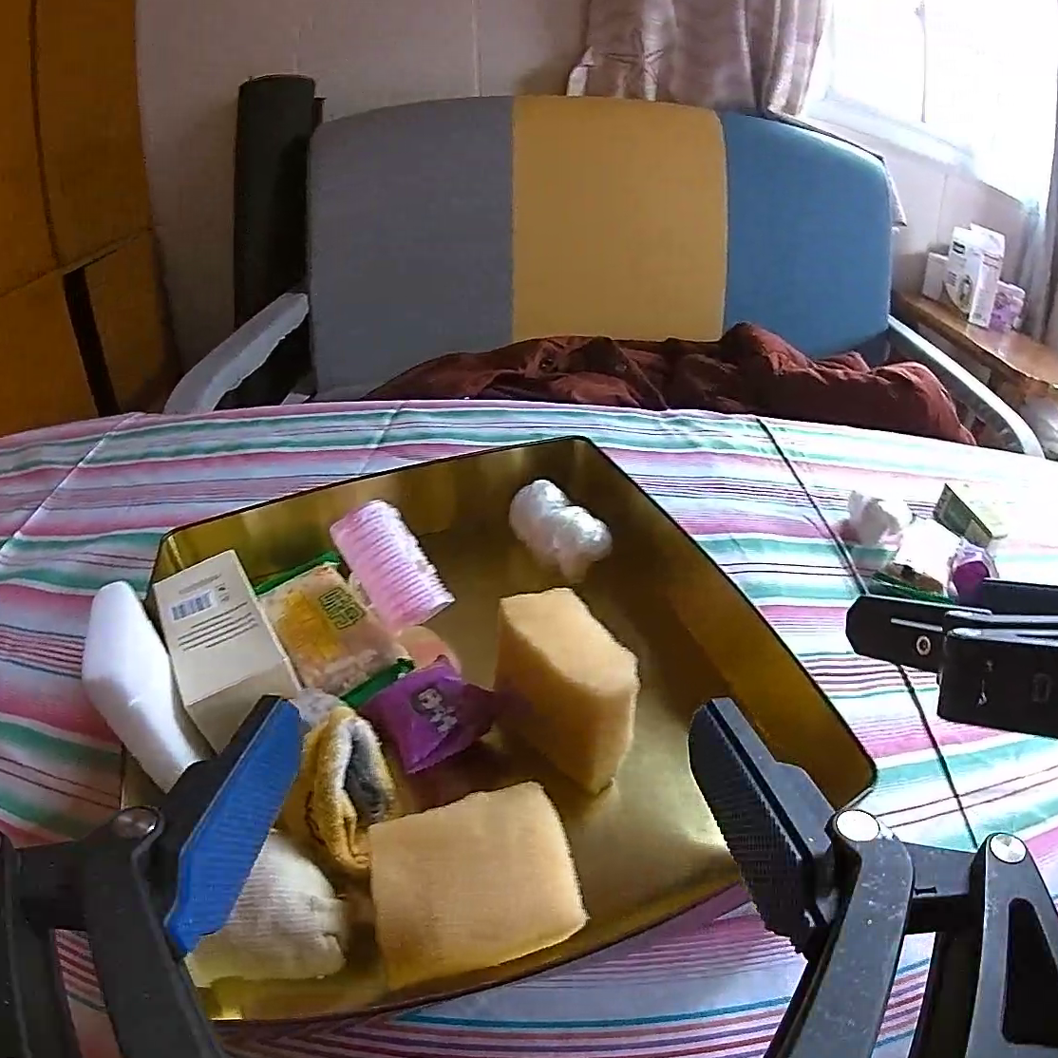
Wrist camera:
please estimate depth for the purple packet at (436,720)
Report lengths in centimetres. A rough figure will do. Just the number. 23
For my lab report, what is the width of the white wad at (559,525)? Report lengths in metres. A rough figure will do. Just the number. 0.04
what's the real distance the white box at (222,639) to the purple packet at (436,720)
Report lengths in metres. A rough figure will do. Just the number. 0.10
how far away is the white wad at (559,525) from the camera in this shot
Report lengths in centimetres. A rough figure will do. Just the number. 32
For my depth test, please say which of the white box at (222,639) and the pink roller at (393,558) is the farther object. pink roller
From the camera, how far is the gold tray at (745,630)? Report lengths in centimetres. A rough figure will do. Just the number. 25
